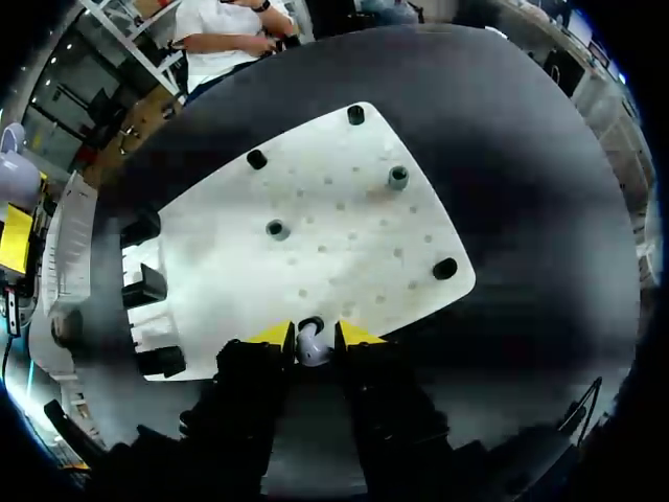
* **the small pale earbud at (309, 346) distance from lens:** 9.1 cm
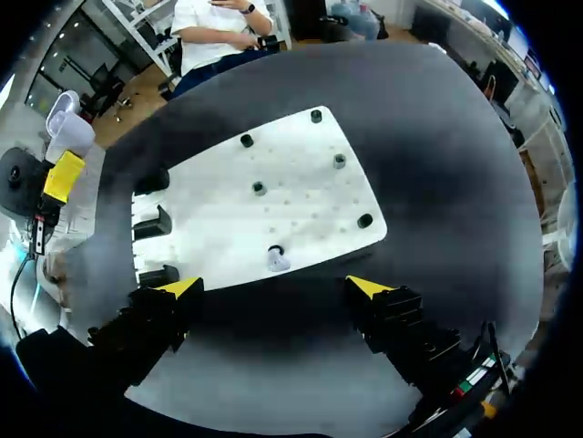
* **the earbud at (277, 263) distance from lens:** 13.4 cm
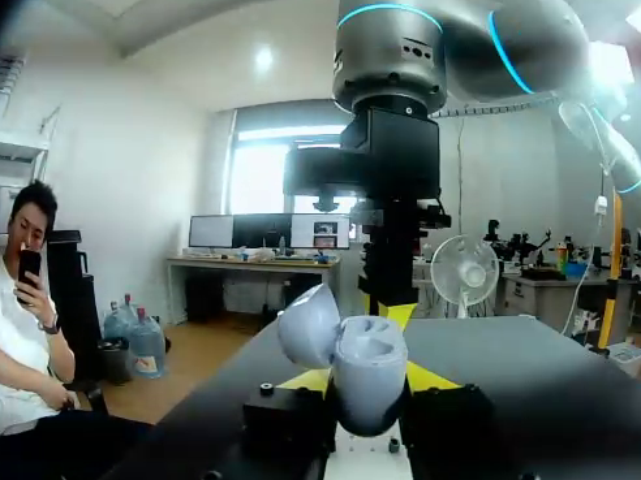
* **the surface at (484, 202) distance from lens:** 249.7 cm
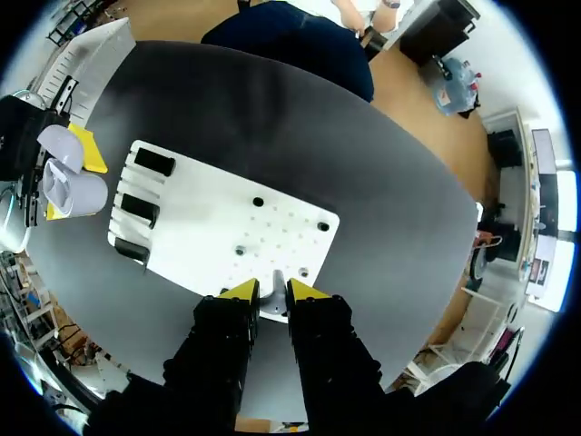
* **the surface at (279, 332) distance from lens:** 23.7 cm
